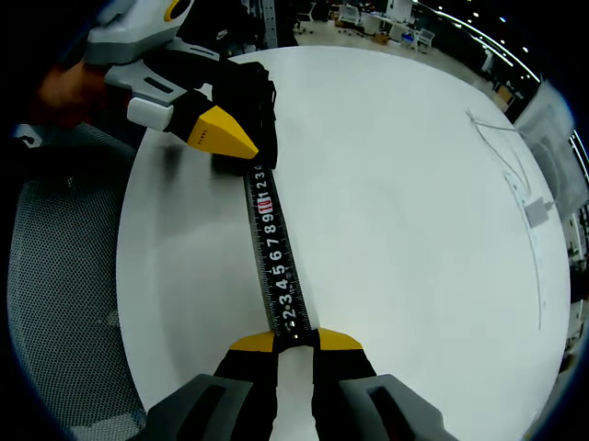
**Across, is the tape measure bigger than 5 centimetres? Return JSON.**
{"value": false}

